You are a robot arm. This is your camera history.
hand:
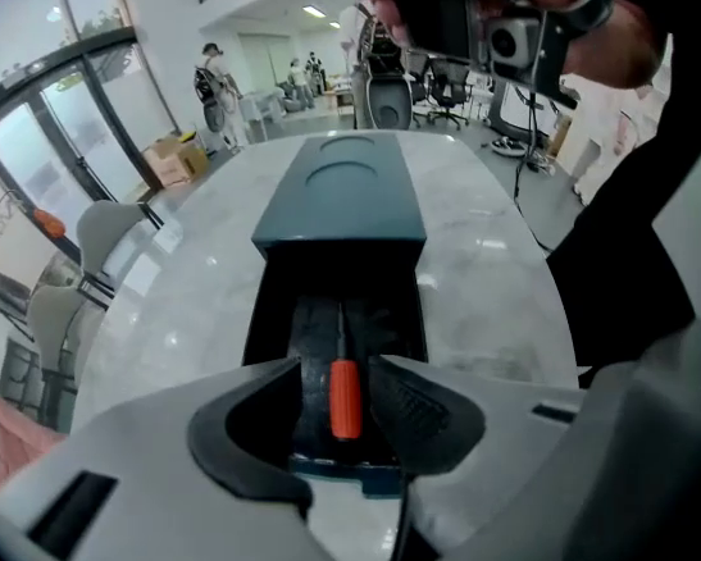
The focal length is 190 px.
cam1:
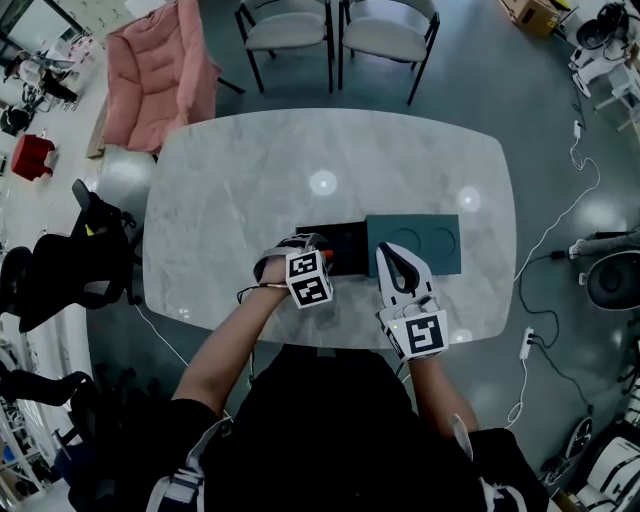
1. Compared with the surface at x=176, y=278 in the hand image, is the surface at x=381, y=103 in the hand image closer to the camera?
Nope.
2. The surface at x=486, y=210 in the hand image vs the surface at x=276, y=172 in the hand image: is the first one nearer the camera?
Yep.
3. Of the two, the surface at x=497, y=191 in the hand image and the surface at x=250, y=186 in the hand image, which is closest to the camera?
The closer one is the surface at x=497, y=191 in the hand image.
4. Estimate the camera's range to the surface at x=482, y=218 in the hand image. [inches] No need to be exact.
9 inches from the camera.
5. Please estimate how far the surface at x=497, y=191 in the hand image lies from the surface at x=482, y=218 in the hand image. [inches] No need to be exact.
Around 4 inches, point to point.
